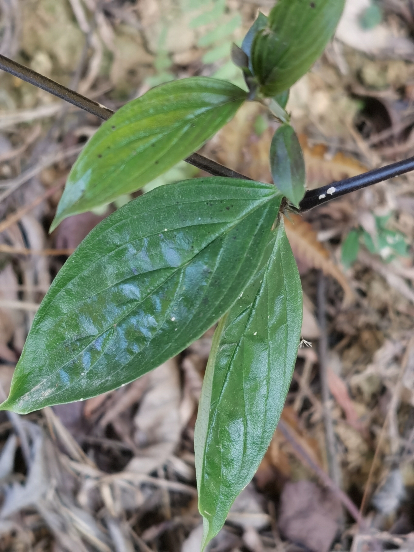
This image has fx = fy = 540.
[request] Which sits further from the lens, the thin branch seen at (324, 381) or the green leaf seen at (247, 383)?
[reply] The thin branch
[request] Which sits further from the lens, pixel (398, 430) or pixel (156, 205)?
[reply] Pixel (398, 430)
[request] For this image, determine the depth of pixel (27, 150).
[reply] 246 mm
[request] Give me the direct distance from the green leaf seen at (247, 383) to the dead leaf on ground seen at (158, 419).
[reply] 108 mm
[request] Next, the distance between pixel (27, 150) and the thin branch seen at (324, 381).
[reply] 169 mm
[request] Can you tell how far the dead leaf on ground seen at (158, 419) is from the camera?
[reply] 227 mm
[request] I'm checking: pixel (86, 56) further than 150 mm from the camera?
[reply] Yes
